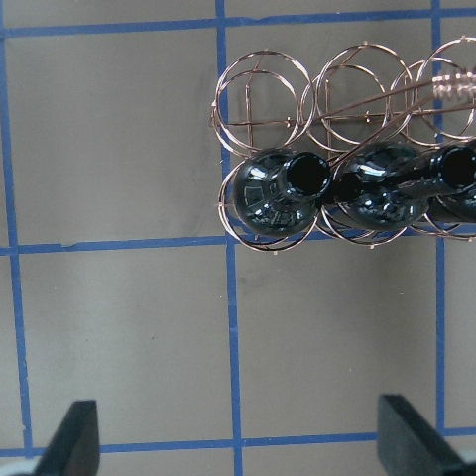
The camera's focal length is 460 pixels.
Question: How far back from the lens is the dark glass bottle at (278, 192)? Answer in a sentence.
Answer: It's 0.320 m away.

